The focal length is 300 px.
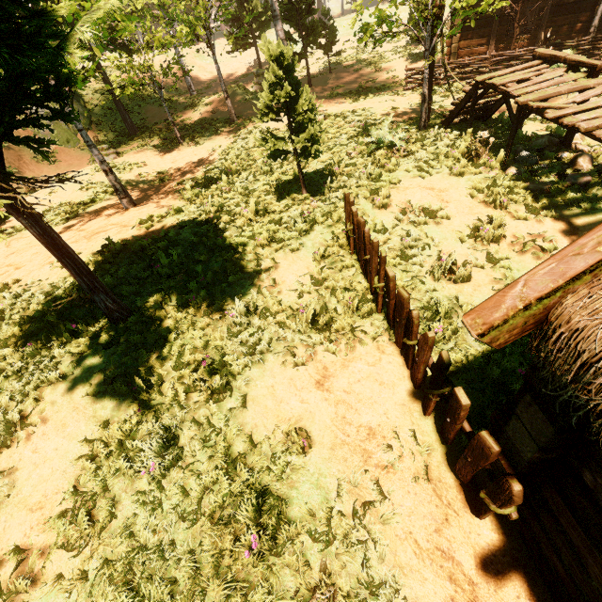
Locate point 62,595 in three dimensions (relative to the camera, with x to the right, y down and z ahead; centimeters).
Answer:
(-262, 324, 331)

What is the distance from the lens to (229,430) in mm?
4367

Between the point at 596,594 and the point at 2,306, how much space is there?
33.3 feet

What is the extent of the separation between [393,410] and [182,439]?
312 centimetres

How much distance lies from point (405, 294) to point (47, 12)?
4.69m

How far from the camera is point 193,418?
4.53 metres

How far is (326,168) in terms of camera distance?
384 inches

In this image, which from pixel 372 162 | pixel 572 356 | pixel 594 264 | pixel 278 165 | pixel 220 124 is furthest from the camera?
pixel 220 124

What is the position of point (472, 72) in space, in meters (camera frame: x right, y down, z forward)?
(8.97, -11.92, 15.73)

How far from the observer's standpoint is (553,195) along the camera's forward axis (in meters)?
6.80

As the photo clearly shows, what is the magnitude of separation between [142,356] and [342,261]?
4342mm

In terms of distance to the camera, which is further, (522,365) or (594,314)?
(522,365)

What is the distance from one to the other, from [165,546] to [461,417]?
368cm

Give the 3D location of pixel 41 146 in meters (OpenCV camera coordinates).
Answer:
(-3.65, -2.18, 4.24)

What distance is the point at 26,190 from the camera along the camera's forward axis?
1609 centimetres

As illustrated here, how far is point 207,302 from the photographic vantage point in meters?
6.04

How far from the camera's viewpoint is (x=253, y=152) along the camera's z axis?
45.0 feet

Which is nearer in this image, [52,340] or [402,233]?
[52,340]

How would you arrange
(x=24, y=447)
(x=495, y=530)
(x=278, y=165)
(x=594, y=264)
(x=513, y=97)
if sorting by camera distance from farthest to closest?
(x=278, y=165) > (x=513, y=97) > (x=24, y=447) > (x=495, y=530) > (x=594, y=264)

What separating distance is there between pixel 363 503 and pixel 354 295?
3513 mm

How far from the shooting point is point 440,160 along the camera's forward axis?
8227 mm

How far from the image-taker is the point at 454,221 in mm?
6953

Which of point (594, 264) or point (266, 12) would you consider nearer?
point (594, 264)
